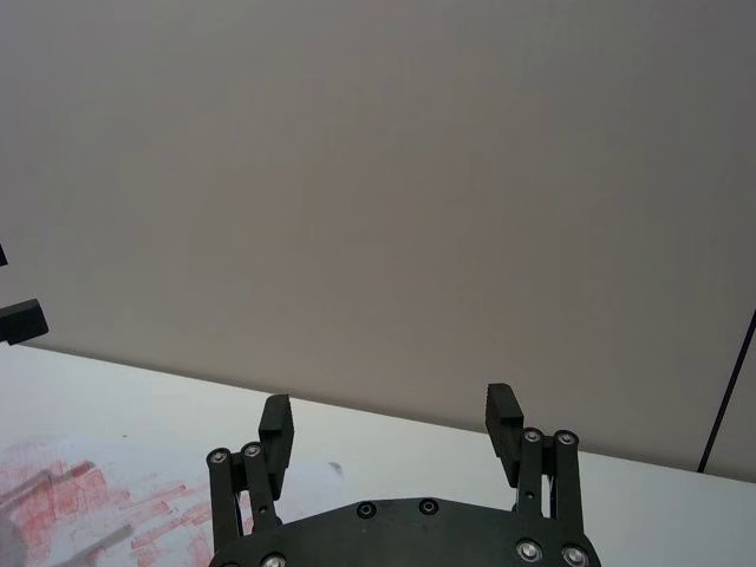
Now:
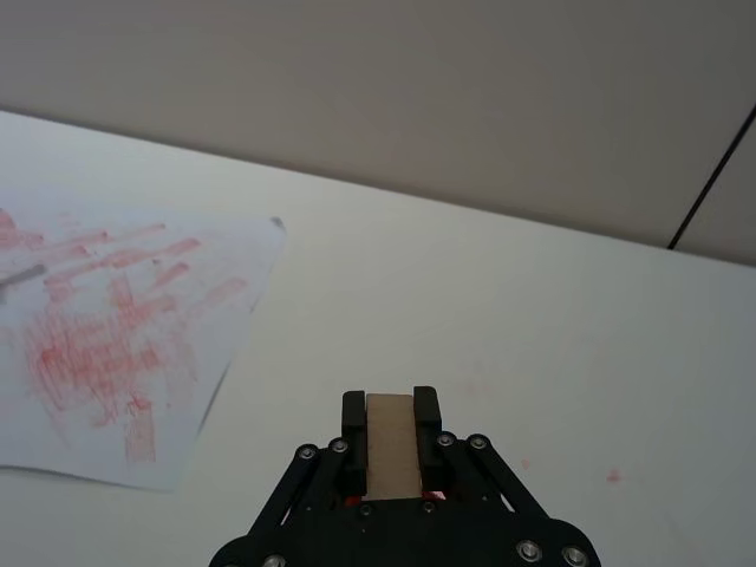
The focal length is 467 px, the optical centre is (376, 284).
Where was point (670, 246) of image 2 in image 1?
[699, 468]
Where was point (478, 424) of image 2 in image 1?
out of view
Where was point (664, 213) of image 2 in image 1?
[685, 440]
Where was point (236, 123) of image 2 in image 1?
[294, 369]
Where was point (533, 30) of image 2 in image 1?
[542, 304]
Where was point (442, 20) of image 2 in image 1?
[468, 298]
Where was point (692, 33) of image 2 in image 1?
[669, 306]
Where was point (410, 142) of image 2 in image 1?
[447, 384]
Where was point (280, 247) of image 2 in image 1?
[339, 493]
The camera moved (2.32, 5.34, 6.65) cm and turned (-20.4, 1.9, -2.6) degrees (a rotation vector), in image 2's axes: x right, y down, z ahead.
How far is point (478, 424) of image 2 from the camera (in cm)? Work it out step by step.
Same point in image 1: out of view, so can't triangulate
Depth: about 24.8 cm
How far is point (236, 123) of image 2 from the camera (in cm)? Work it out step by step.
Same point in image 1: (294, 369)
Lens distortion: small
Corrected for the turn = (294, 369) rotated by (20.4, -1.9, 2.6) degrees = (278, 197)
Disparity in y = 197 - 123 = 74 px
Pixels from centre = 197 - 284 = -87 px
Depth = (focal length * move down - pixels from centre * move ahead) / disparity = (467 * 5.34 - (-87) * 6.65) / 74 = (2493.78 - (-578.55)) / 74 = 3072.33 / 74 = 41.5 cm
